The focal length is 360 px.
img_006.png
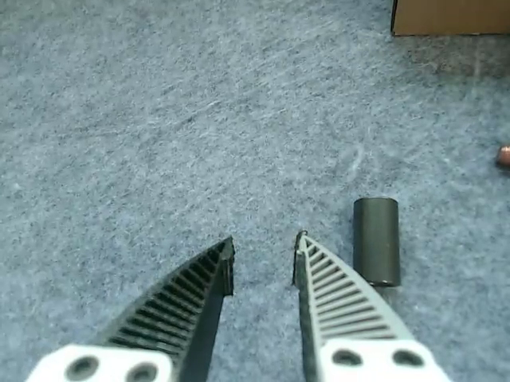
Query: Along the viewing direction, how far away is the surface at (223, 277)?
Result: ~0.119 meters.
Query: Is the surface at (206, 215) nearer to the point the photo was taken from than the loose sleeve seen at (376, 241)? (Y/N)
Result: N.
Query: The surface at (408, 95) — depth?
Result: ~0.172 meters.
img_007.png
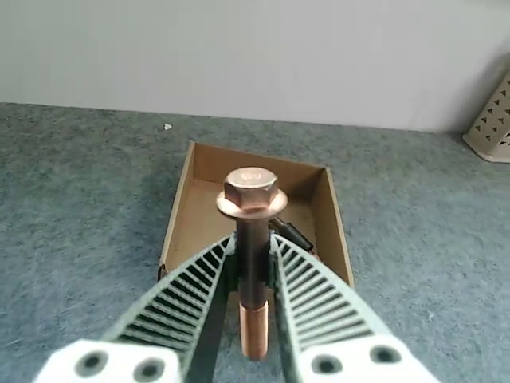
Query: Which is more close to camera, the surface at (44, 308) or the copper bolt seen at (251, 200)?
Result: The copper bolt seen at (251, 200).
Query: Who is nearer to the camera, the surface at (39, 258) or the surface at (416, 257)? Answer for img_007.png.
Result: The surface at (39, 258).
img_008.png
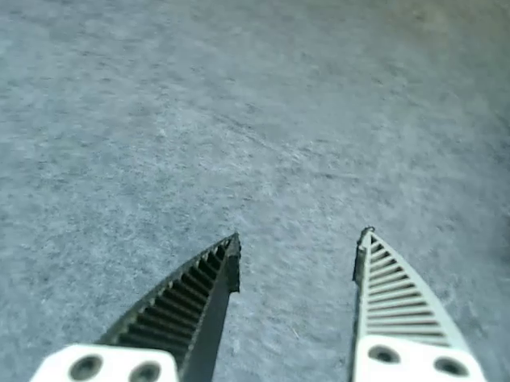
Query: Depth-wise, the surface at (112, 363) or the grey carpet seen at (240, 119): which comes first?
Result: The surface at (112, 363).
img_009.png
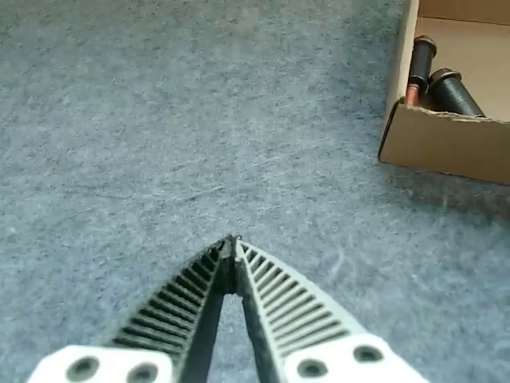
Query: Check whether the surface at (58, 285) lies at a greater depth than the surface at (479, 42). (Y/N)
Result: N.
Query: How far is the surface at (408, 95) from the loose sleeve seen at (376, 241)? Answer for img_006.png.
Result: ~0.077 meters.
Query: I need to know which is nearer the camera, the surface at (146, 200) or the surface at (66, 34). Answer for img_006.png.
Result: The surface at (146, 200).
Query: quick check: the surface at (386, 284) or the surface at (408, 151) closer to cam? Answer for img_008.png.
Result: The surface at (386, 284).
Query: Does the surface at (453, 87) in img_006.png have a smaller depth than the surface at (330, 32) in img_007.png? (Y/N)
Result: Y.
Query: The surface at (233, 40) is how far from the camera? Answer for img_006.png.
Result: ~0.211 meters.
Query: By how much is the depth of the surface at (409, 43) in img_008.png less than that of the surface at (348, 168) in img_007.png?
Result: 0.194 meters.
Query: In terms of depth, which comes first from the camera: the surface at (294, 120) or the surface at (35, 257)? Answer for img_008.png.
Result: The surface at (35, 257).
